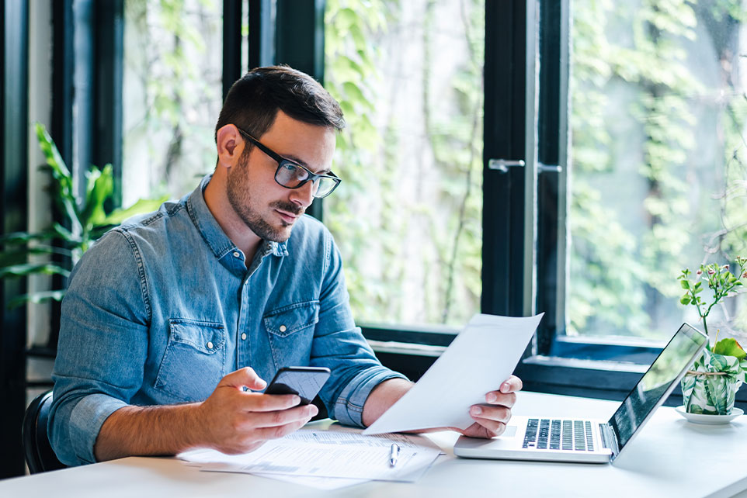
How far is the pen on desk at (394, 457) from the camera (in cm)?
122.3
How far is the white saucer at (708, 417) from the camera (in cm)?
148.7
